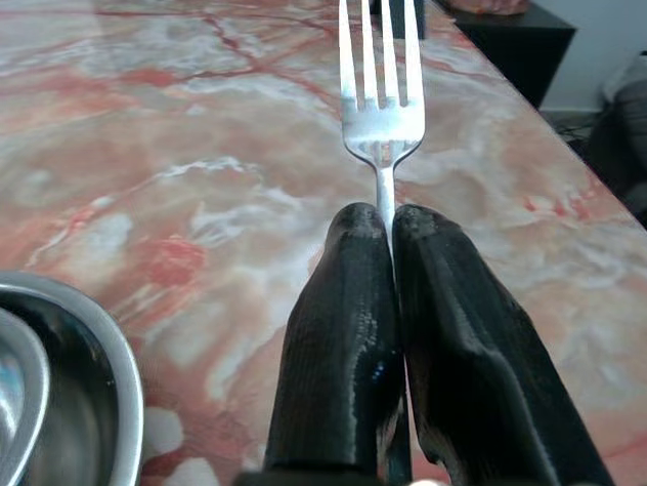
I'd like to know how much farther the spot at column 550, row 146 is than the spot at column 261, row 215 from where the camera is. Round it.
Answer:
By about 0.10 metres.
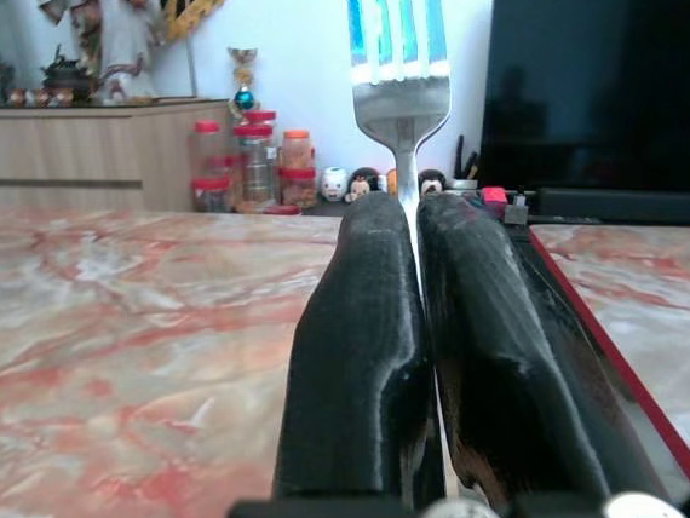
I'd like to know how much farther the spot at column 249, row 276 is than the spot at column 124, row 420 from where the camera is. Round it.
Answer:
By about 0.25 metres.
